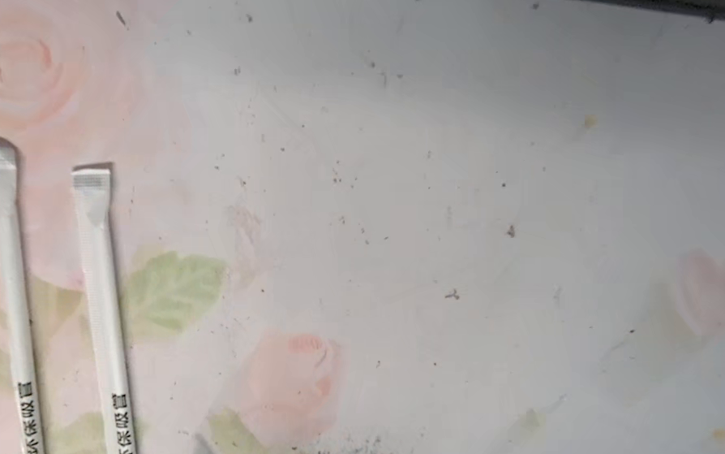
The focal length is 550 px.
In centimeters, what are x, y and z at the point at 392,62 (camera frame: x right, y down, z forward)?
(0.8, -5.5, 21.8)

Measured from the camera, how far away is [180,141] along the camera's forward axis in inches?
7.87

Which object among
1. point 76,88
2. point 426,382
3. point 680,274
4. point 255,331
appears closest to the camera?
point 76,88

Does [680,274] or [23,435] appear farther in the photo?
[680,274]

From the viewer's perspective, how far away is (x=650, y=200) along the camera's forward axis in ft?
0.82

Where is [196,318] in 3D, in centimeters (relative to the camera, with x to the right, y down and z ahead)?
(-6.6, 3.4, 20.7)

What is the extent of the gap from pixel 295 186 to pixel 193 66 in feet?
0.18

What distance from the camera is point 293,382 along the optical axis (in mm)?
220

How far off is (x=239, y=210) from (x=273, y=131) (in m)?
0.03

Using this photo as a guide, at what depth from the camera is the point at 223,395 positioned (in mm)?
213

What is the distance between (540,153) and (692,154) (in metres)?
0.06

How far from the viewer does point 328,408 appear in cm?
22.5

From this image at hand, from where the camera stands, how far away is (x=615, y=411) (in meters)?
0.26

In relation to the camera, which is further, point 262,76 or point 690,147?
point 690,147

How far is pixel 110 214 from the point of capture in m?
0.20

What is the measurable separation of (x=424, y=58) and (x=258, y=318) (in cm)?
11.0

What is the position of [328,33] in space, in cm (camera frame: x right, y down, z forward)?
(-1.5, -6.5, 21.1)

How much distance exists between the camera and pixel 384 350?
0.750ft

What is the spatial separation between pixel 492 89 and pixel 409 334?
9.2 cm

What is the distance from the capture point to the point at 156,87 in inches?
7.72

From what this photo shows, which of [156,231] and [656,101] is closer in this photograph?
[156,231]

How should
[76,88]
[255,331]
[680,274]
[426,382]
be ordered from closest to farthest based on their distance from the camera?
[76,88], [255,331], [426,382], [680,274]
